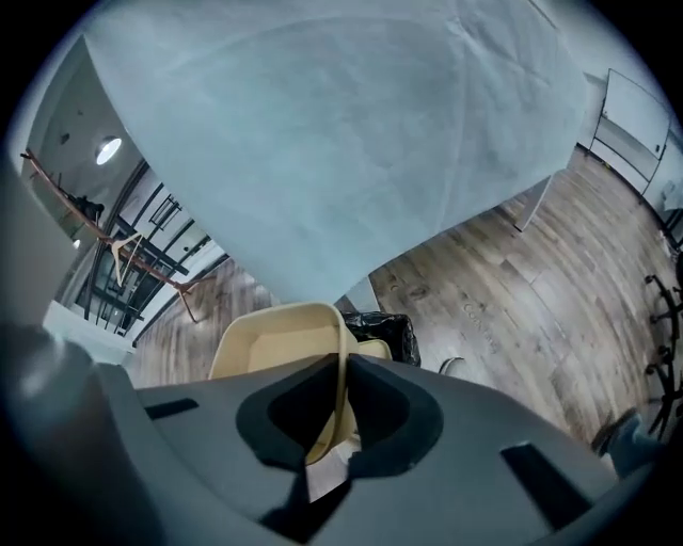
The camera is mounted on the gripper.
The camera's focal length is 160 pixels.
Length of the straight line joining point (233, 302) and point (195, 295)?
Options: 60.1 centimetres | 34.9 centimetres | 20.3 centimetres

60.1 centimetres

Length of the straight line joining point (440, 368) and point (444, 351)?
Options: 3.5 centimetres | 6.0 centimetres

6.0 centimetres

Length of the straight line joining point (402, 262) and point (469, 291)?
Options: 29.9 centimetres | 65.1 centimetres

29.9 centimetres

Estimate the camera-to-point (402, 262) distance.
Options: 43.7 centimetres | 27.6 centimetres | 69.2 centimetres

69.2 centimetres

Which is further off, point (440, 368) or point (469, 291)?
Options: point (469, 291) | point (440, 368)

point (469, 291)

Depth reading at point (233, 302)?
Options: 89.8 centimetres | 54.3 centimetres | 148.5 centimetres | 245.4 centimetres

89.8 centimetres

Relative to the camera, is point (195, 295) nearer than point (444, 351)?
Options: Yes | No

No

